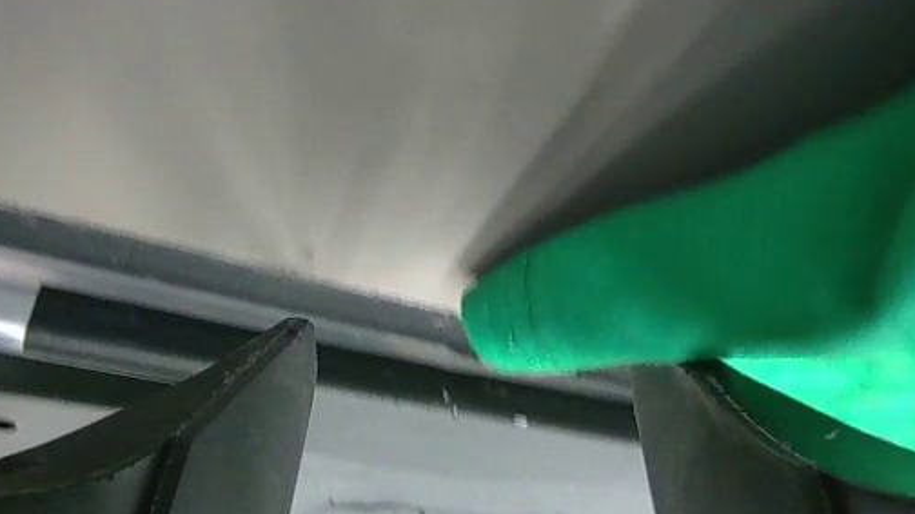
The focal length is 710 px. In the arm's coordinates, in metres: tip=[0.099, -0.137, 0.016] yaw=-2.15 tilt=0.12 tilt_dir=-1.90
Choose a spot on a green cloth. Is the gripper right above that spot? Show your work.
Green cloth: pixel (855, 269)
Spot straight below the gripper: (467, 329)
Error right in the image ≈ 0.056 m
Error up in the image ≈ 0.041 m
Image right, in the arm's axes = (cos(yaw), sin(yaw)) = (cos(-2.15), sin(-2.15)) = (-0.547, -0.837)
Image up, in the arm's axes = (-sin(yaw), cos(yaw)) = (0.837, -0.547)
Move = error right × image right + error up × image up = 0.056 × (-0.547, -0.837) + 0.041 × (0.837, -0.547) = (0.004, -0.069) m
New position = tip + move = (0.099, -0.137) + (0.004, -0.069) = (0.103, -0.206) m
Distance to move = √(0.004² + (-0.069)²) = 0.069 m
Lined up (within 0.02 m)? 0.069 ≥ 0.02, so no
